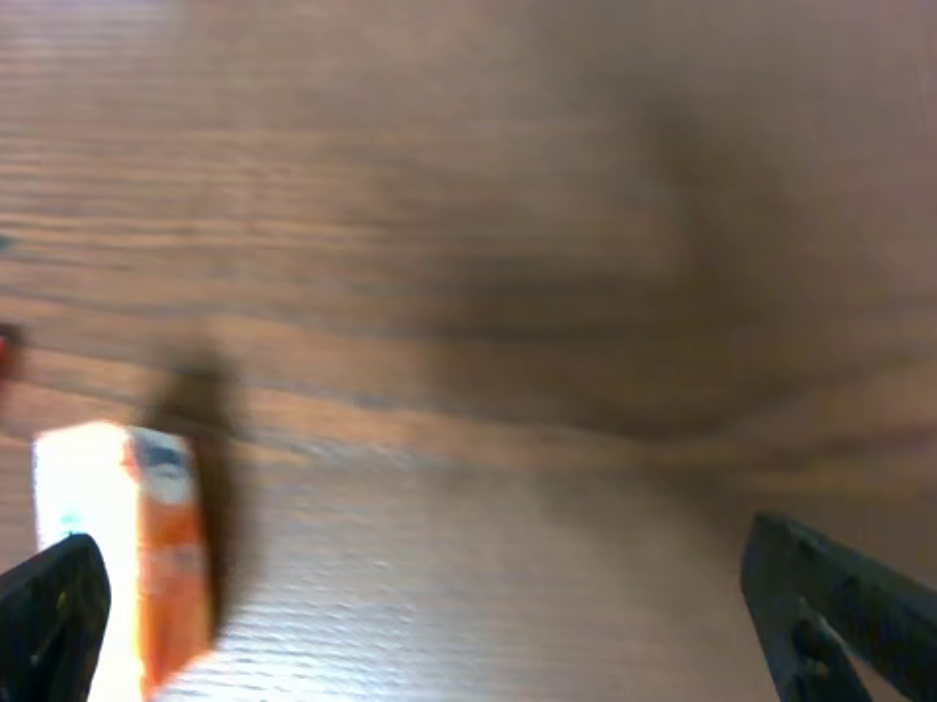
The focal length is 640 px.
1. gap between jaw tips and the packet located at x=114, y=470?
Something like 11.2 centimetres.
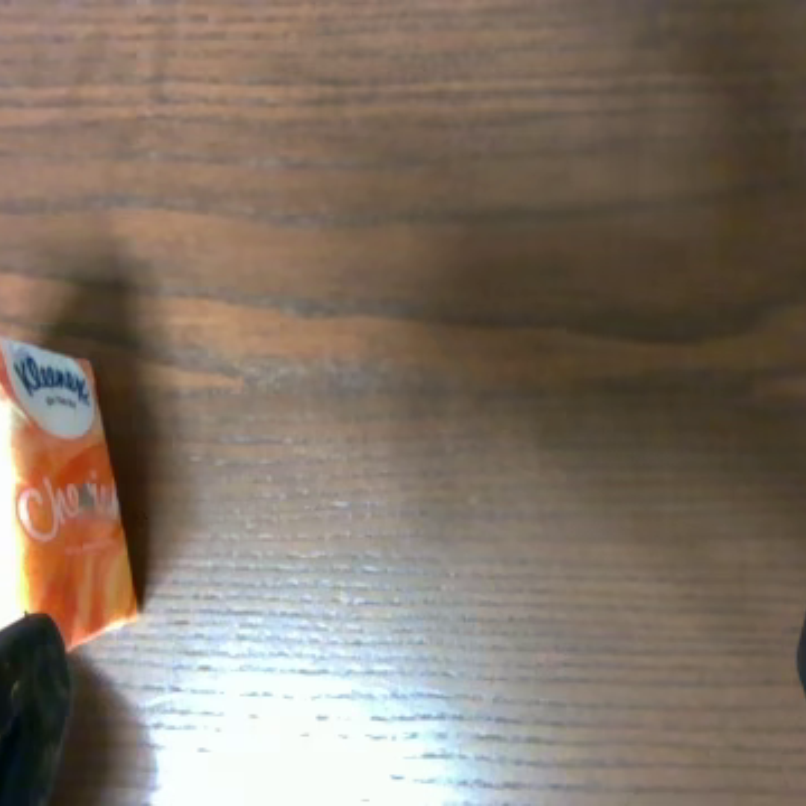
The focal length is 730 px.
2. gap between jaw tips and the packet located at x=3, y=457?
Something like 10.9 centimetres.
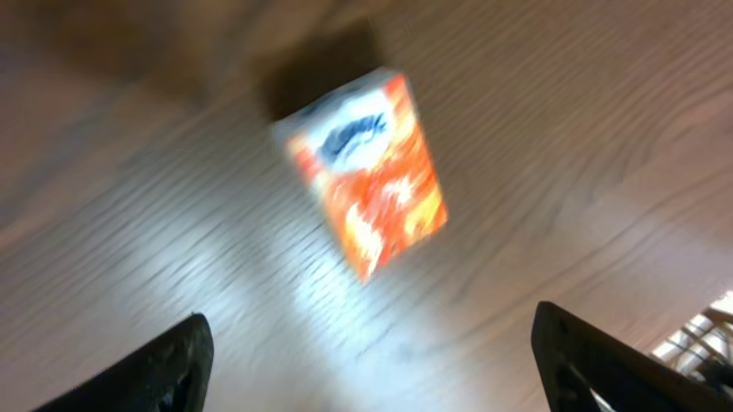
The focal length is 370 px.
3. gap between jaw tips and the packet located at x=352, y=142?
Something like 7.4 centimetres.
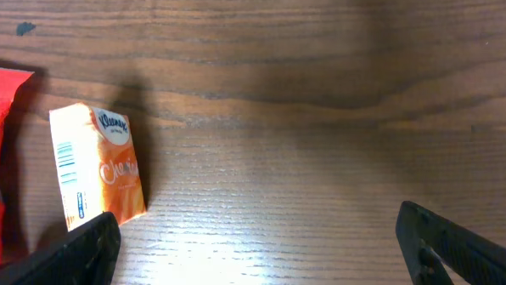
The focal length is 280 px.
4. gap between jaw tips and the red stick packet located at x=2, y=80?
Something like 21.4 centimetres.
